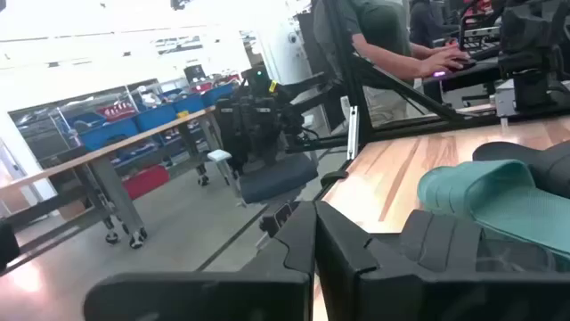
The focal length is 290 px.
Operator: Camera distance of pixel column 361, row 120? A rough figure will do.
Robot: 78 cm.
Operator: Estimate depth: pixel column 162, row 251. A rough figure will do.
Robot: 251 cm.
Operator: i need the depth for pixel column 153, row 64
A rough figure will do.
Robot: 413 cm.
